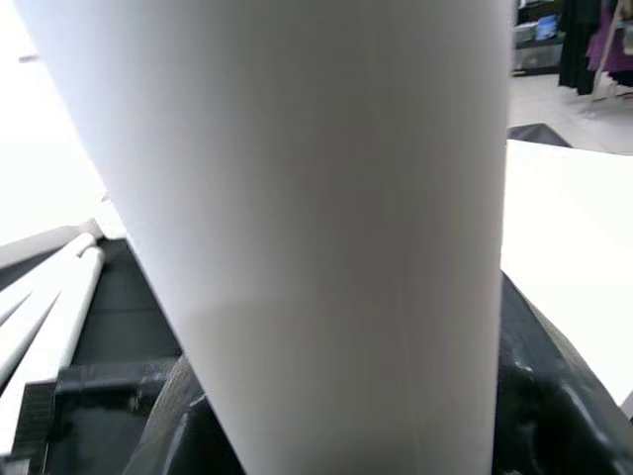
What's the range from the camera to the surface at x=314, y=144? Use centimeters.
4.1 centimetres
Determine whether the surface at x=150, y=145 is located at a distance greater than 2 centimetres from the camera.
Yes
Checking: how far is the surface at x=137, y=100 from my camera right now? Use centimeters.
4.1 centimetres
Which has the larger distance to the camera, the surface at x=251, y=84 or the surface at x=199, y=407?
The surface at x=199, y=407
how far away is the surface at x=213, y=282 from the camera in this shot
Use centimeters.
5.0 centimetres
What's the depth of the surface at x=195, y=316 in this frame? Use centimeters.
5.4 centimetres
